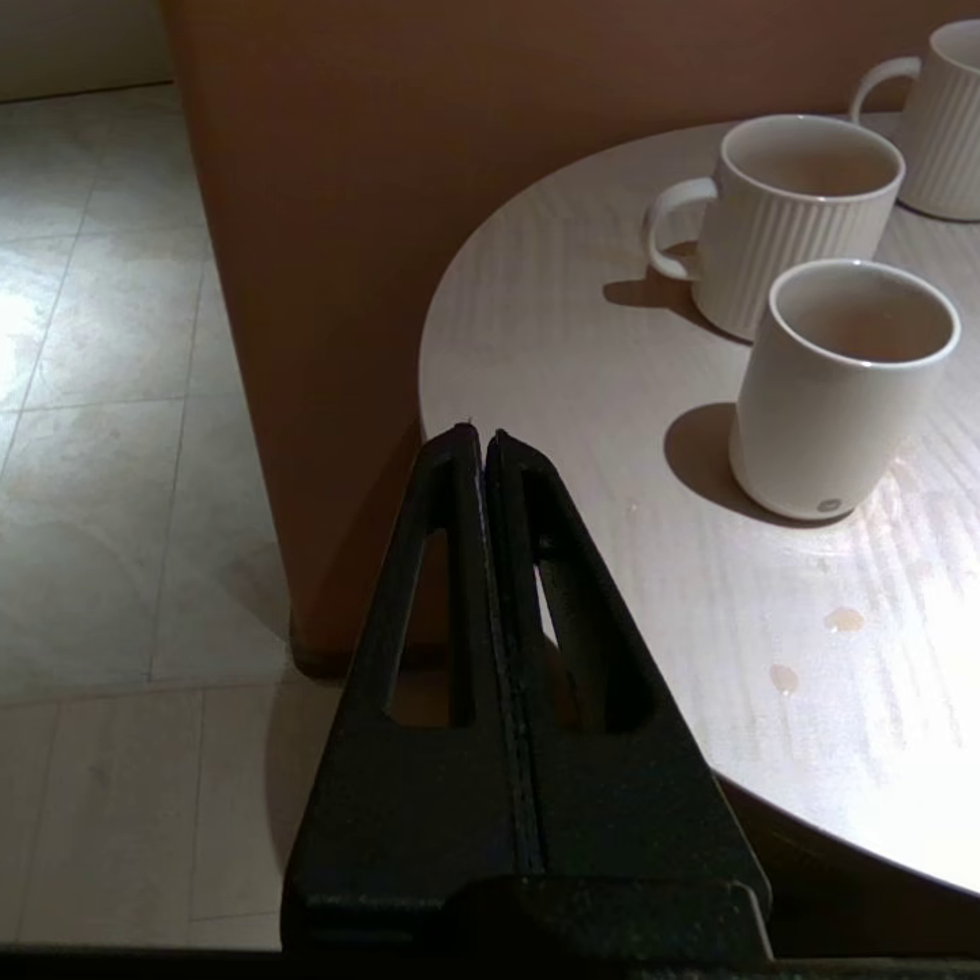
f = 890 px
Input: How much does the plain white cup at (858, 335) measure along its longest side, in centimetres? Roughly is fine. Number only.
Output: 12
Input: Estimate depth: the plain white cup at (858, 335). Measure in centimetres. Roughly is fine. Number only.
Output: 40
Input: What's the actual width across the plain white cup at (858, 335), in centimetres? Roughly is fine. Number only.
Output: 7
